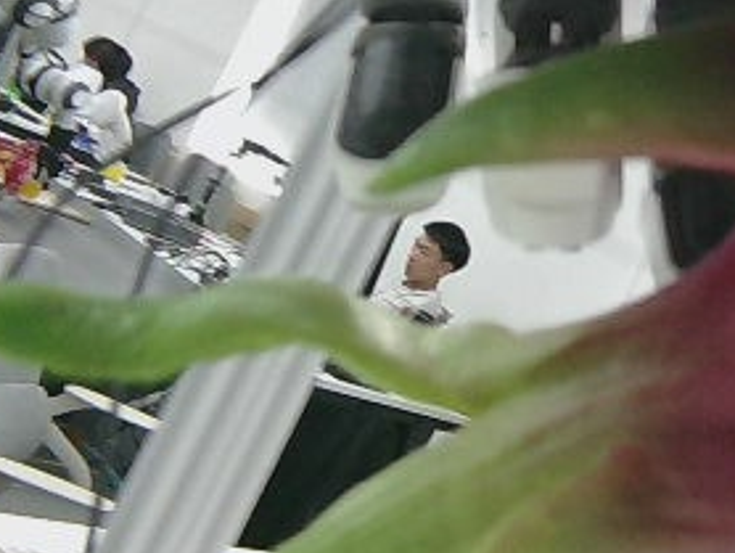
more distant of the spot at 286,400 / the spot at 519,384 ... The spot at 286,400
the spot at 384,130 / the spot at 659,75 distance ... 1.6 inches
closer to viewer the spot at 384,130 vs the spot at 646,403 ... The spot at 646,403
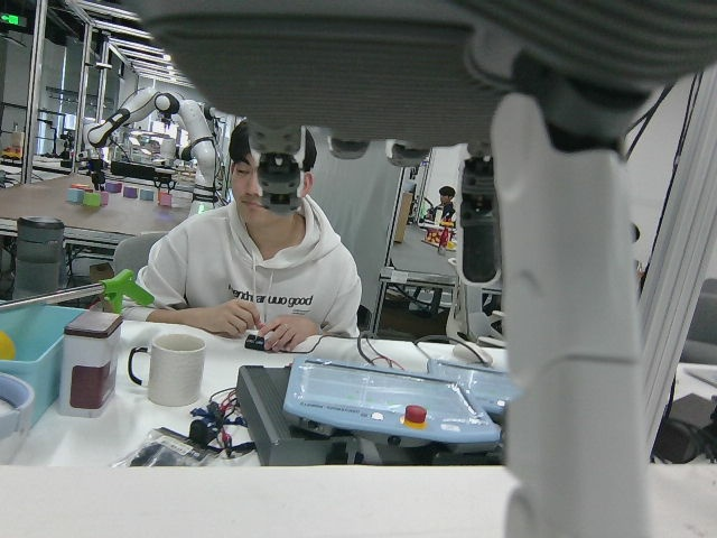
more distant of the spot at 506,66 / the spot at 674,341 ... The spot at 674,341
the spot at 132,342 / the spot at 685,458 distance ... 39.9 inches
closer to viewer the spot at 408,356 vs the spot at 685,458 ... The spot at 685,458
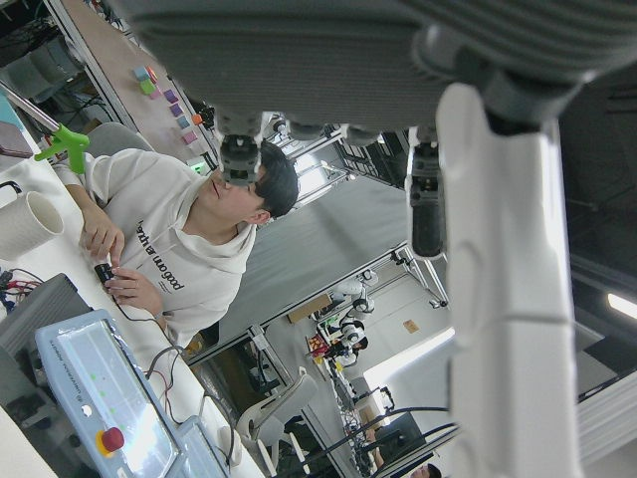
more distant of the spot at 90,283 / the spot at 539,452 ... The spot at 90,283
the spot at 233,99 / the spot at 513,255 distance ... 2.4 inches
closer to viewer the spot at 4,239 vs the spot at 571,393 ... The spot at 571,393
